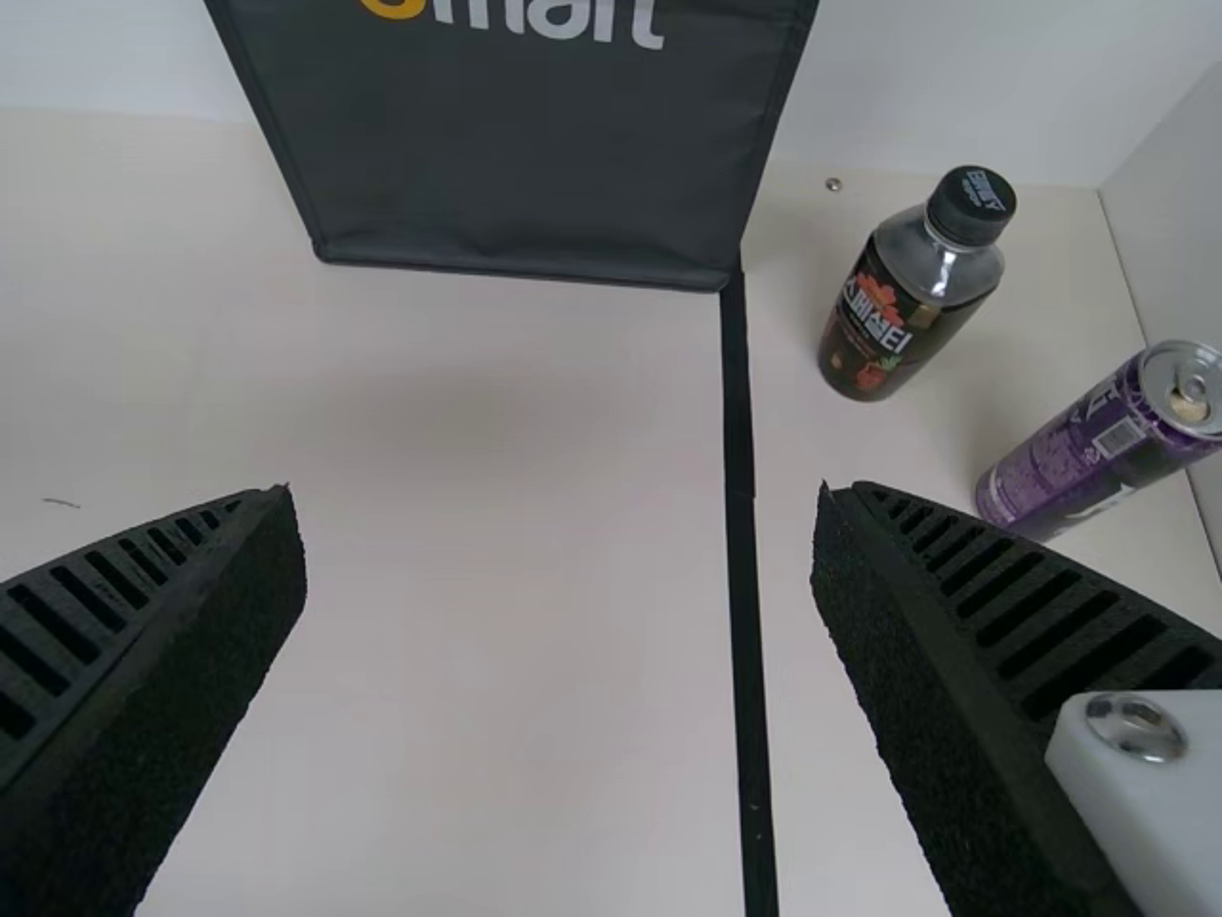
In the camera's view, should the gripper head left or right to get from the black strip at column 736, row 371 to the bottle at column 930, row 262?
=> Right.
Which of the black strip or the bottle at column 930, row 262 would a right-to-left scan of the image pass over second?
=> The black strip.
